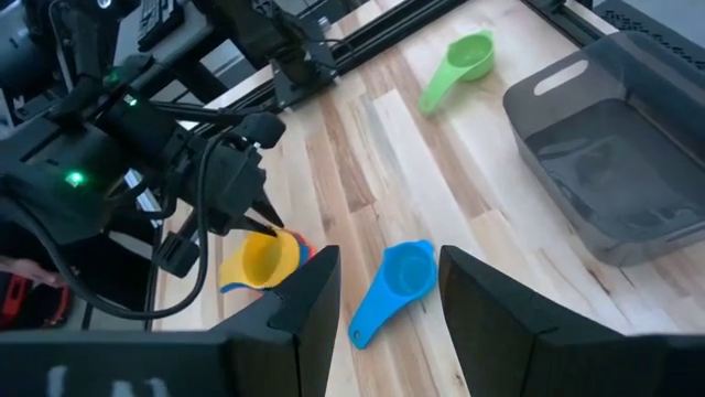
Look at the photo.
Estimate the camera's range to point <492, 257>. approx. 0.377 metres
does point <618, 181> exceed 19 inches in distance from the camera nope
